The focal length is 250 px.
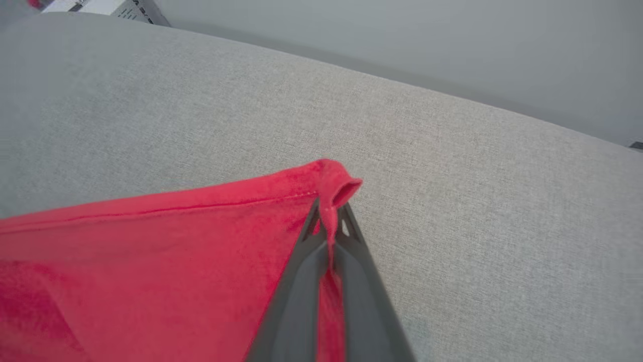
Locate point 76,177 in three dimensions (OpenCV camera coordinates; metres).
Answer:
(-0.257, -0.002, 0.250)

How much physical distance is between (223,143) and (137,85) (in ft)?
0.472

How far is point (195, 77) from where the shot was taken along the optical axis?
0.289 metres

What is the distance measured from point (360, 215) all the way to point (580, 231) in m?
0.202

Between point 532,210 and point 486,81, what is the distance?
11.40 inches

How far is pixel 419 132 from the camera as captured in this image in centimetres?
25.6

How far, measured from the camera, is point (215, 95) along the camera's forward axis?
278mm

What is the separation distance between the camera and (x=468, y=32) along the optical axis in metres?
0.357

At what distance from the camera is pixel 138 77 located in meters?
0.292

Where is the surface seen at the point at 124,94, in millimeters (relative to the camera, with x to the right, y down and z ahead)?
(-231, -100, 283)

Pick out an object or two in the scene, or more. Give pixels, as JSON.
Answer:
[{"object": "garment", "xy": [150, 261]}]

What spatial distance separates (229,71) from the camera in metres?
0.293

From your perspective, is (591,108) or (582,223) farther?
(591,108)

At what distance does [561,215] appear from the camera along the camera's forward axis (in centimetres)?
22.0

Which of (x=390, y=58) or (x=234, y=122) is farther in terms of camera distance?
(x=390, y=58)

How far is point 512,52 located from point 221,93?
0.414 meters

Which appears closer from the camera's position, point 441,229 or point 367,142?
point 441,229

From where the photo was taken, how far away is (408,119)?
263 mm
